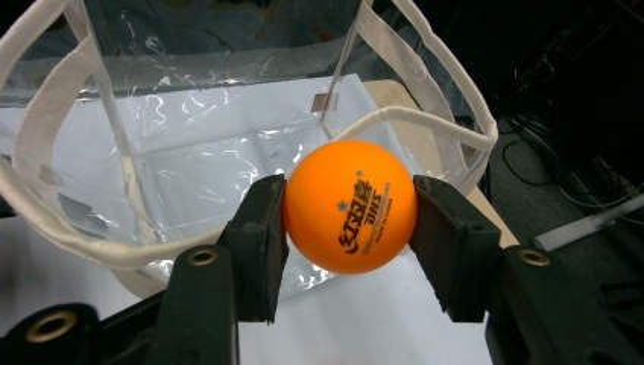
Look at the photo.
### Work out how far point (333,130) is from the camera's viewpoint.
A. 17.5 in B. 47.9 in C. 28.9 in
A.

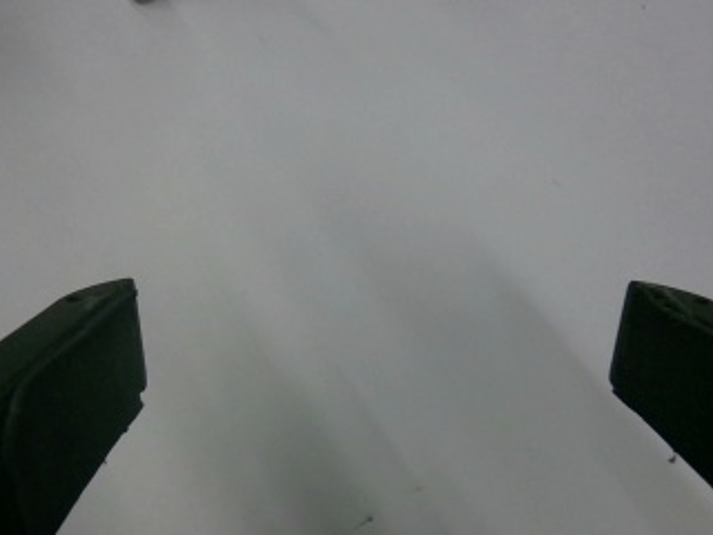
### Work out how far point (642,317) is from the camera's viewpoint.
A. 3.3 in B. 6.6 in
A.

